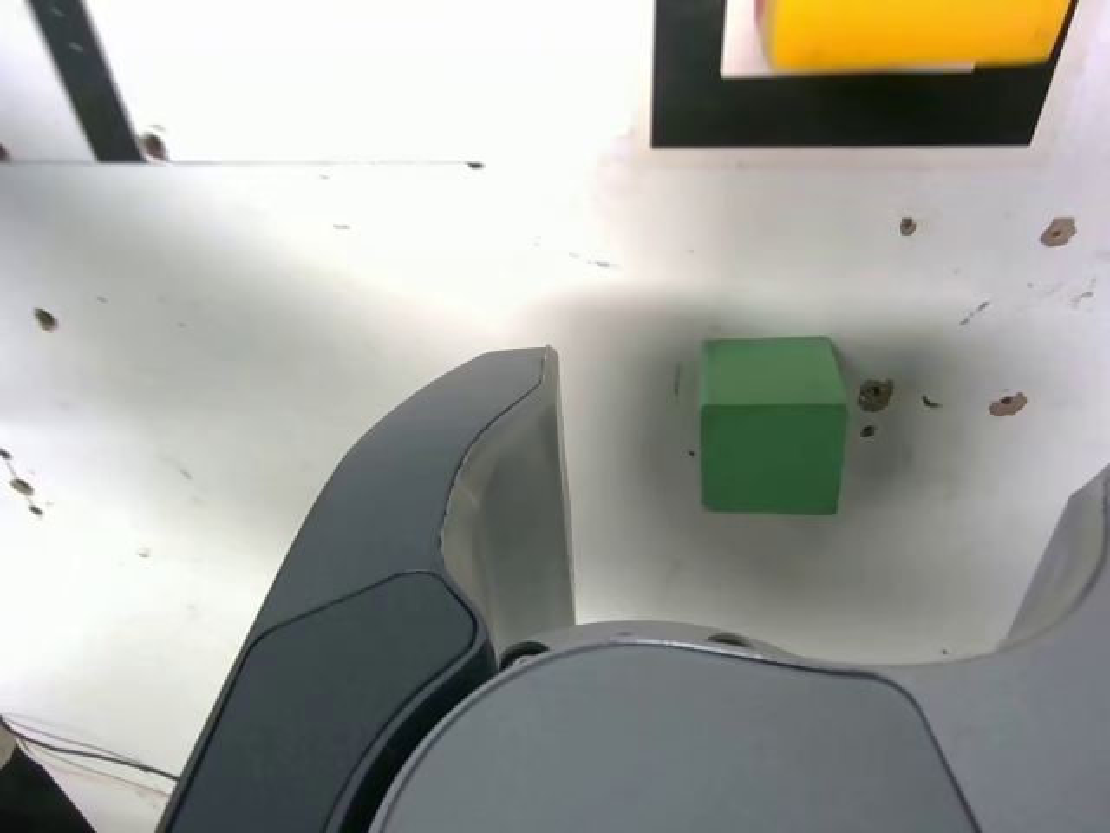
<question>Which way would a fan aimed from the thin black strip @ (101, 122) at the green cube @ (772, 391) push the air, right or left as seen by the camera?</question>
<answer>right</answer>
<question>If the arm on the image's left takes whichever of the two is further left, which does it take, the thin black strip or the green cube @ (772, 391)?</question>
<answer>the thin black strip</answer>
